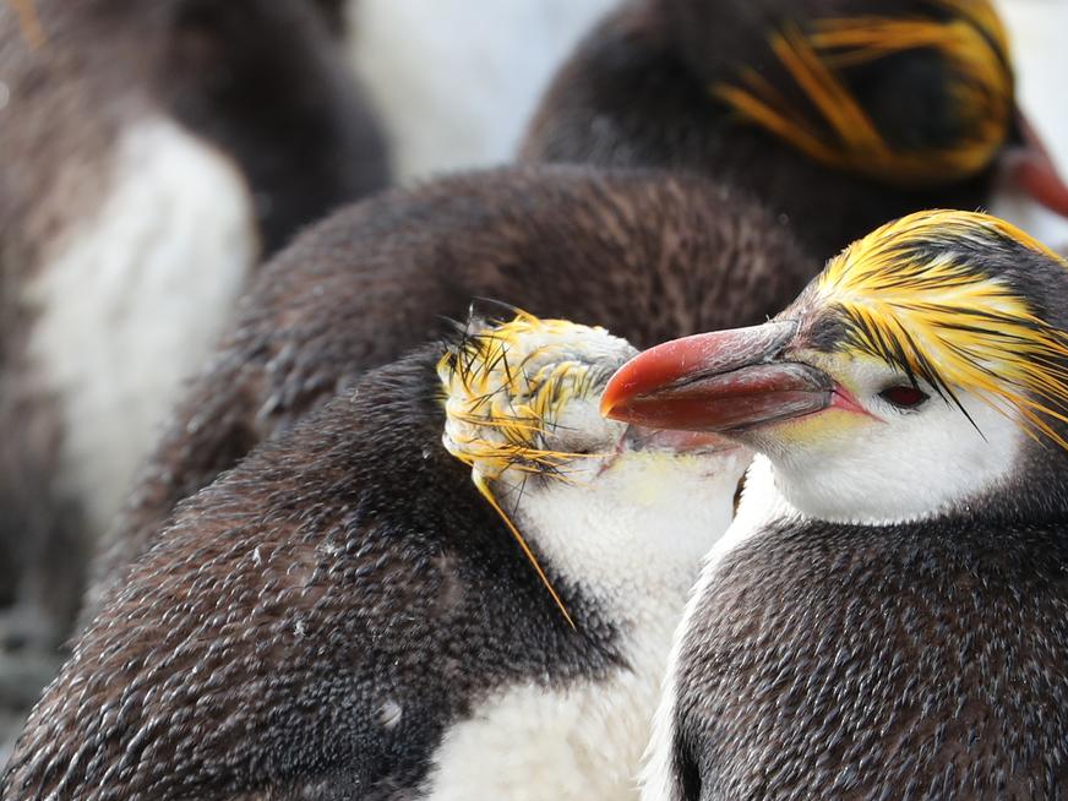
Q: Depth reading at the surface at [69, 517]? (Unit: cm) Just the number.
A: 120.3
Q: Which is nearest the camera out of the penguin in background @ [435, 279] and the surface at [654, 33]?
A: penguin in background @ [435, 279]
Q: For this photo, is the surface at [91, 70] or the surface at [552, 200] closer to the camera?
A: surface at [552, 200]
